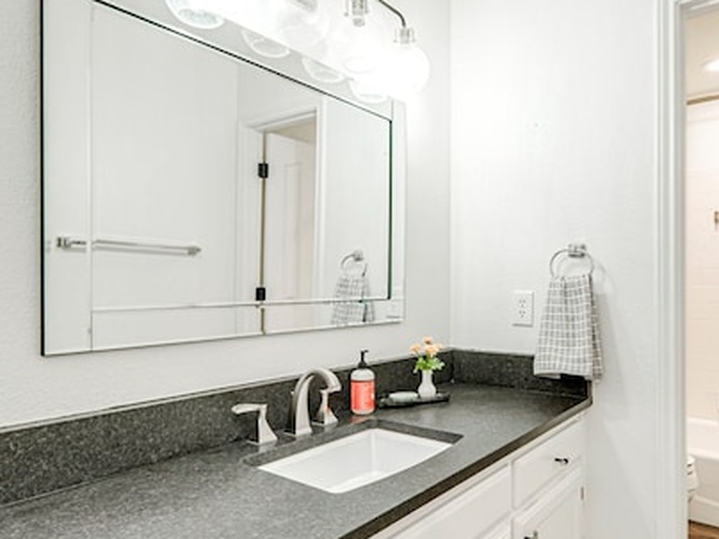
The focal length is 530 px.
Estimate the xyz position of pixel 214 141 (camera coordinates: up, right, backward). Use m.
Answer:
(0.31, -0.34, -1.37)

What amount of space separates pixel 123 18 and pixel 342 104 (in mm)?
666

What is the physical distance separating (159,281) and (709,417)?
329 cm

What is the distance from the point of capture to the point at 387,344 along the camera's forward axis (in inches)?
72.4

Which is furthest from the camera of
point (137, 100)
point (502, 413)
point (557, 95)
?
point (557, 95)

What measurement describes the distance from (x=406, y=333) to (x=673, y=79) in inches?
47.4

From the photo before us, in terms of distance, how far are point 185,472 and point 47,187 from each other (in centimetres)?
61

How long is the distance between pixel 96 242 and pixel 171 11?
21.9 inches

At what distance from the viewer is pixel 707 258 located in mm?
3120

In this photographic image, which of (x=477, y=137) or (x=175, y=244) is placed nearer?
(x=175, y=244)

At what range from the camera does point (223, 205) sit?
4.51ft

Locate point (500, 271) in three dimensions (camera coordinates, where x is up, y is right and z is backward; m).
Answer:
(-0.01, 0.55, -1.99)

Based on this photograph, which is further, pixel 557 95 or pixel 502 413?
pixel 557 95

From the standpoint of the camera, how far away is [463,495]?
1.11 meters

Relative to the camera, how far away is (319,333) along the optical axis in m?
1.62

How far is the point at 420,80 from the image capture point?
1.78 meters

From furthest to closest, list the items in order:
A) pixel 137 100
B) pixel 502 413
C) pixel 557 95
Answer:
pixel 557 95, pixel 502 413, pixel 137 100

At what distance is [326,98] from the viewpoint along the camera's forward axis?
166 cm

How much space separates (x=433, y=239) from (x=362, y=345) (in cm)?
55

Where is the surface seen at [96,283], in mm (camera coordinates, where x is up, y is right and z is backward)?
(-33, -523, -1149)

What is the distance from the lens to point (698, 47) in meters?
2.55

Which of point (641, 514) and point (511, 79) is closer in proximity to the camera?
point (641, 514)

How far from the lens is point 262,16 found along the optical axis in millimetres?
1473
